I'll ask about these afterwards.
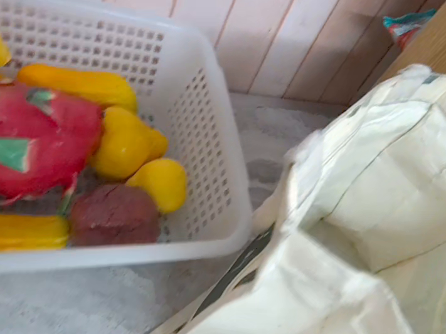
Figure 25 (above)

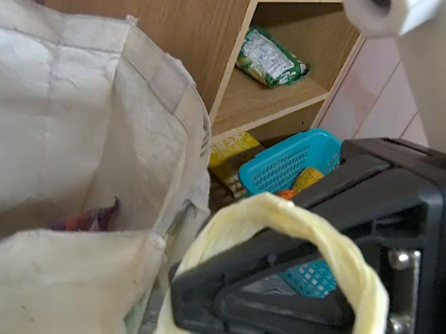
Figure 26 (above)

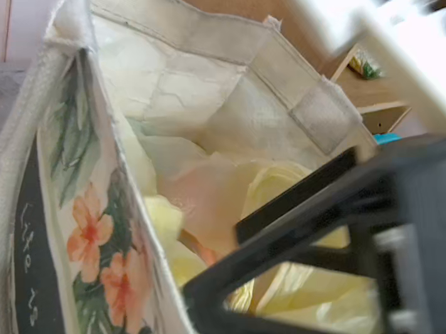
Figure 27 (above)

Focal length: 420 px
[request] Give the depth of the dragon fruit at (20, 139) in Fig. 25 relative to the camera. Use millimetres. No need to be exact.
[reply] approx. 351 mm
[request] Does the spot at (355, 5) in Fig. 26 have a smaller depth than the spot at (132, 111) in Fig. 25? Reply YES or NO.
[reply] YES
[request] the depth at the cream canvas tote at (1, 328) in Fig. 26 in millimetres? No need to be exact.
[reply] approx. 227 mm
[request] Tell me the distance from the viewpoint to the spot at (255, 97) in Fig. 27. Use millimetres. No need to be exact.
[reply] approx. 280 mm
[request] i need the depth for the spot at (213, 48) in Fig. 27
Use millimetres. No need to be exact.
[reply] approx. 270 mm
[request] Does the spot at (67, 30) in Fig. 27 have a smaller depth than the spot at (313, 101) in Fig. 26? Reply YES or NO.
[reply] YES
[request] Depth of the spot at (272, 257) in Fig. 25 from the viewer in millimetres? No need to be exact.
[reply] approx. 224 mm
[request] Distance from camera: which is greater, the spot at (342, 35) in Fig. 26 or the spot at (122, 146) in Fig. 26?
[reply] the spot at (342, 35) in Fig. 26
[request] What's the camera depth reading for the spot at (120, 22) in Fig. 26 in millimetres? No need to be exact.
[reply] approx. 389 mm
